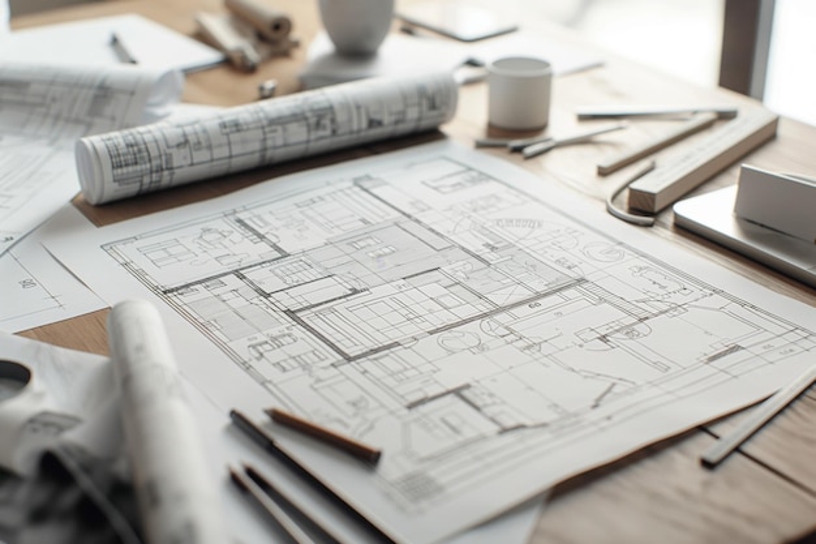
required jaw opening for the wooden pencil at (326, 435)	0.01 m
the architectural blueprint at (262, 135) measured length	0.39 m
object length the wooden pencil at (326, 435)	0.09 m
